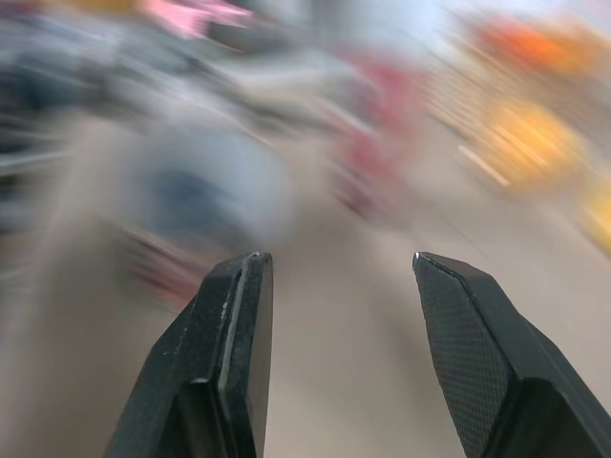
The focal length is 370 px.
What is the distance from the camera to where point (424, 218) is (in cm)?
36.0

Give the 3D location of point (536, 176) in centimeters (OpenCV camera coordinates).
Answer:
(22.1, -5.1, 35.9)

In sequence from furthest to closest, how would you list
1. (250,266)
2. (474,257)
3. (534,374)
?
(474,257), (250,266), (534,374)

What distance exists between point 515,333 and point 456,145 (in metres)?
0.424

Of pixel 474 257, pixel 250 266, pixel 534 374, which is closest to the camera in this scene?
pixel 534 374

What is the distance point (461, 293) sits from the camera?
0.242 feet

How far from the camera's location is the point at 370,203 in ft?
1.139

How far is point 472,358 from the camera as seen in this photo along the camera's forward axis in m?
0.069

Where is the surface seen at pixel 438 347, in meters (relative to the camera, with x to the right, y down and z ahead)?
(0.031, 0.028, 0.088)

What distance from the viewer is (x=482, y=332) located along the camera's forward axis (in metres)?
0.065

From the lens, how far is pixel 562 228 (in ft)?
1.132

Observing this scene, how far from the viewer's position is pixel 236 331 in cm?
6.4

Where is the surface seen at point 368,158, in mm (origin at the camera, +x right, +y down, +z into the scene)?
(52, -62, 325)

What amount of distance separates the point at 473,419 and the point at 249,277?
50 mm

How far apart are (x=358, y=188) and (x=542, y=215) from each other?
0.180m

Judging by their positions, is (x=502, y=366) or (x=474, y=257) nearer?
(x=502, y=366)

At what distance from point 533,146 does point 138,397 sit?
1.375 feet

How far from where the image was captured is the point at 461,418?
7.4cm

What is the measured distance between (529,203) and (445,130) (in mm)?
141

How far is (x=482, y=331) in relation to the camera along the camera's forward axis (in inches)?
2.56

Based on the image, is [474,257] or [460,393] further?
[474,257]

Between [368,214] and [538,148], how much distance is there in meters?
0.186

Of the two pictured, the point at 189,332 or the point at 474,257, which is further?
the point at 474,257
